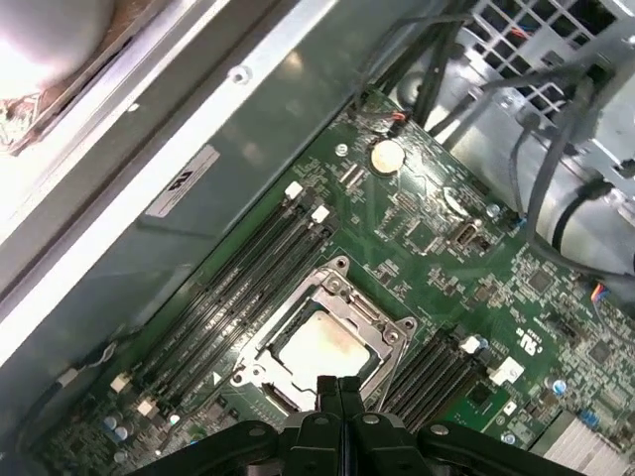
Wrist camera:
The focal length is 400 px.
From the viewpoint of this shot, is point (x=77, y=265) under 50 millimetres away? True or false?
false
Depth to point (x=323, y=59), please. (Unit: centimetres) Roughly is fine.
approx. 15 centimetres
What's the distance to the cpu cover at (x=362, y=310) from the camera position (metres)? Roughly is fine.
approx. 0.23 metres
